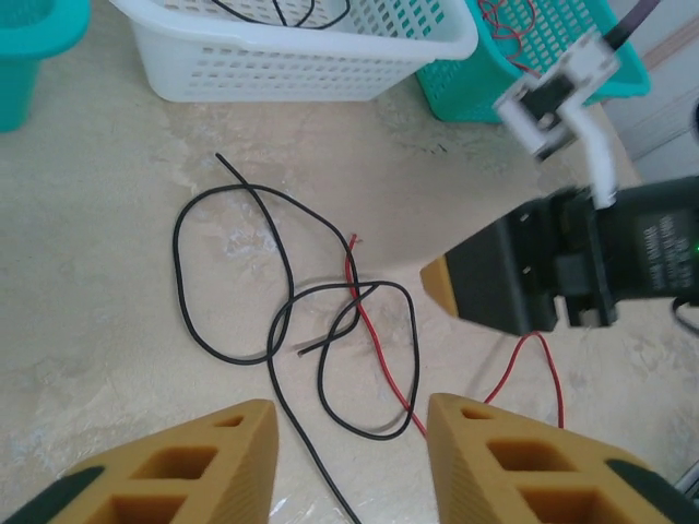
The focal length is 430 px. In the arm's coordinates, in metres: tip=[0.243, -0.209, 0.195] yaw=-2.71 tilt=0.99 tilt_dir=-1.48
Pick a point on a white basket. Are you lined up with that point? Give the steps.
White basket: at (202, 55)
Where the gripper would land if lowered vertically: (202, 444)
Error right in the picture ≈ -0.045 m
Error up in the picture ≈ 0.201 m
Picture right, in the arm's axes = (cos(yaw), sin(yaw)) = (cos(-2.71), sin(-2.71)) = (-0.908, -0.418)
Picture up, in the arm's axes = (-sin(yaw), cos(yaw)) = (0.418, -0.908)
Move = error right × picture right + error up × picture up = -0.045 × (-0.908, -0.418) + 0.201 × (0.418, -0.908) = (0.125, -0.164) m
New position = tip + move = (0.243, -0.209) + (0.125, -0.164) = (0.368, -0.373) m
Distance to move = √(0.125² + (-0.164)²) = 0.206 m
Lined up (within 0.02 m)? 0.206 ≥ 0.02, so no
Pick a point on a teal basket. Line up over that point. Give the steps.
Teal basket: at (462, 90)
Where the gripper would land if lowered vertically: (202, 444)
Error right in the picture ≈ 0.174 m
Error up in the picture ≈ 0.300 m
Picture right, in the arm's axes = (cos(yaw), sin(yaw)) = (cos(-2.71), sin(-2.71)) = (-0.908, -0.418)
Picture up, in the arm's axes = (-sin(yaw), cos(yaw)) = (0.418, -0.908)
Move = error right × picture right + error up × picture up = 0.174 × (-0.908, -0.418) + 0.300 × (0.418, -0.908) = (-0.033, -0.345) m
New position = tip + move = (0.243, -0.209) + (-0.033, -0.345) = (0.210, -0.554) m
Distance to move = √((-0.033)² + (-0.345)²) = 0.347 m
Lined up already (within 0.02 m)? 0.347 ≥ 0.02, so no
